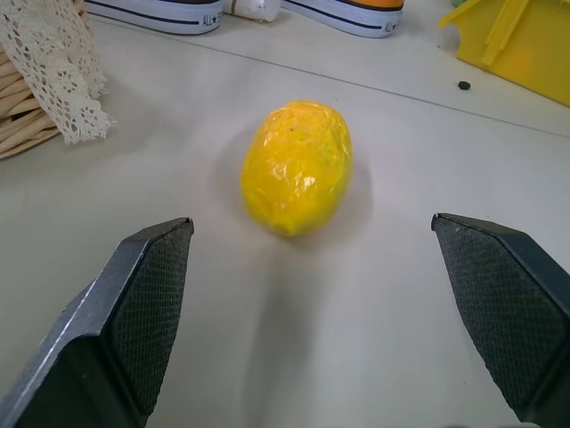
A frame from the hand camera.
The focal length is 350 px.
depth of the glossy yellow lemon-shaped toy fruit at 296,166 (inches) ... 5.6
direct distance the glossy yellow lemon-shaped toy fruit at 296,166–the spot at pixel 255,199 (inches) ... 0.9
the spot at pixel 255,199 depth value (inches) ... 6.0
